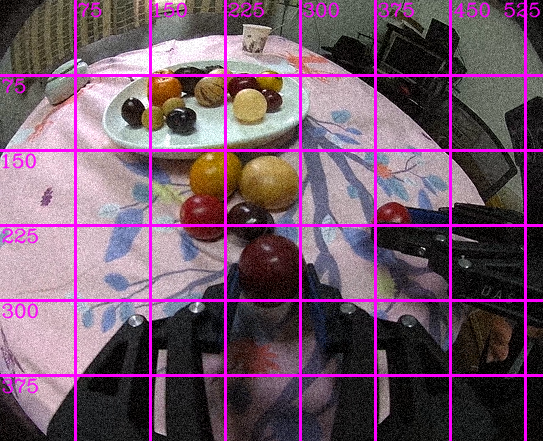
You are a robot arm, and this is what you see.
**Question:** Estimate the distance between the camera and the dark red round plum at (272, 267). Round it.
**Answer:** ~0.10 meters

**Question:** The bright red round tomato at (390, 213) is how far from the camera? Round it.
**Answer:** ~0.13 meters

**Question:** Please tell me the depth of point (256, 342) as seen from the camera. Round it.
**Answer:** ~0.10 meters

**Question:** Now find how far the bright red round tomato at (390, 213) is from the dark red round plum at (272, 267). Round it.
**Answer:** ~0.09 meters

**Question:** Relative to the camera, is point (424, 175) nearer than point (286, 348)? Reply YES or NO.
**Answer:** NO

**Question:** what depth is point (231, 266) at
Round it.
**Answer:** ~0.11 meters

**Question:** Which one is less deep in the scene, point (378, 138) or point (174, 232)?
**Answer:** Point (174, 232)

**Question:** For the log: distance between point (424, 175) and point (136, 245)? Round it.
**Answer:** ~0.33 meters

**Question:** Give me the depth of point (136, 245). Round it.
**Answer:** ~0.13 meters

